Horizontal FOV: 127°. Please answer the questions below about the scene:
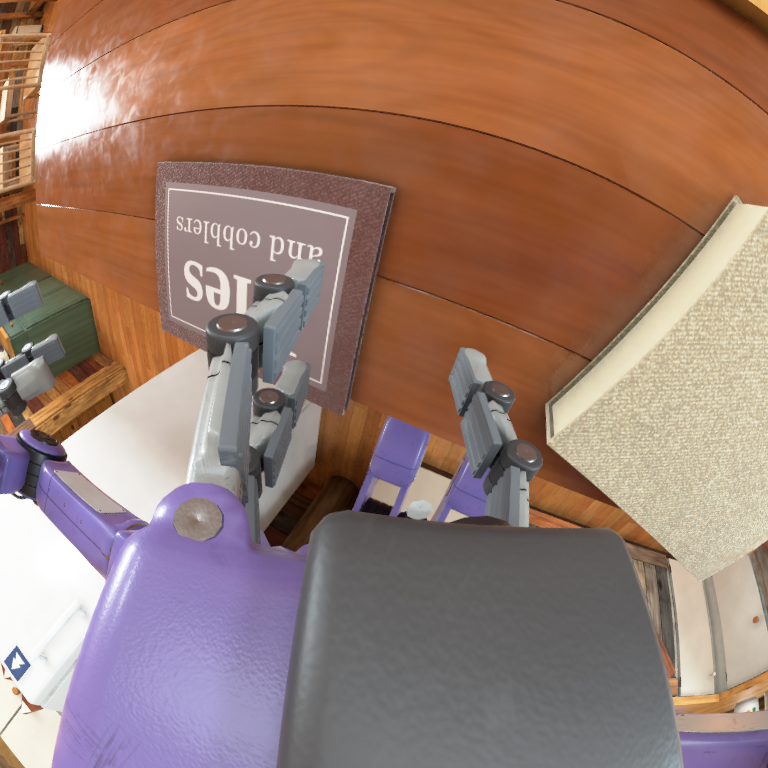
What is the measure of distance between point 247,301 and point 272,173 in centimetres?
11.7

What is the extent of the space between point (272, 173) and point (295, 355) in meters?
0.16

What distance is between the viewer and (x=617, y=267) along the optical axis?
0.18 m

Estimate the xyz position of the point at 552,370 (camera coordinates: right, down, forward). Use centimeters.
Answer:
(12.4, -1.0, 23.5)

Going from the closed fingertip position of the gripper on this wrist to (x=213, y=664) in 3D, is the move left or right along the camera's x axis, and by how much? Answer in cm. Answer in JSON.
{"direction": "left", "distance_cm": 1.9}

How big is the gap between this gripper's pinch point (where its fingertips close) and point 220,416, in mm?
100

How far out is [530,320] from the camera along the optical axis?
0.736 feet

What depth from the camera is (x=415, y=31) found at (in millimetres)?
145

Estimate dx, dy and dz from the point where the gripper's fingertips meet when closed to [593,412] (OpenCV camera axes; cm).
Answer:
(12.9, 2.4, 3.3)

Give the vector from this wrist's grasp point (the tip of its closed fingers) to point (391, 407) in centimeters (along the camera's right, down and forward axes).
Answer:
(0.6, 2.7, 15.2)

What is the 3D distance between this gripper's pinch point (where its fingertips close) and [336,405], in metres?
0.17

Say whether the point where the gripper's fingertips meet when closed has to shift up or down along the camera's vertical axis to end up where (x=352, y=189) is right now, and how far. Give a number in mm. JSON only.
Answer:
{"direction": "up", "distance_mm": 127}

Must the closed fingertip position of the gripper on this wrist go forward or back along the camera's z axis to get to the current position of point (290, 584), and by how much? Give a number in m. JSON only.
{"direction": "back", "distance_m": 0.117}

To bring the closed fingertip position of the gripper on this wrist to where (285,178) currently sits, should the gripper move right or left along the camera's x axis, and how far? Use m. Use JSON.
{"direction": "left", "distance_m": 0.074}

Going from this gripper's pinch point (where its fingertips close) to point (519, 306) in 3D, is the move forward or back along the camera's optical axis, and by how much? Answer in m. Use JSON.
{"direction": "forward", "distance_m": 0.069}

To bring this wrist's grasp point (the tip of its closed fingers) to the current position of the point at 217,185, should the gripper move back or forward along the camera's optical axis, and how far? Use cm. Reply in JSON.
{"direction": "forward", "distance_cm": 8.9}

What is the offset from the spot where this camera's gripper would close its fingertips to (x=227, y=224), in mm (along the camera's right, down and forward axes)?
(-137, -132, 105)

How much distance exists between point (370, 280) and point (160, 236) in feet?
0.82

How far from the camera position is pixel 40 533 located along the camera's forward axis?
0.59 metres

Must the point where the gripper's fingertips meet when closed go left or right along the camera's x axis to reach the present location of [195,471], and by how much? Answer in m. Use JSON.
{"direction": "left", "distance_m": 0.035}
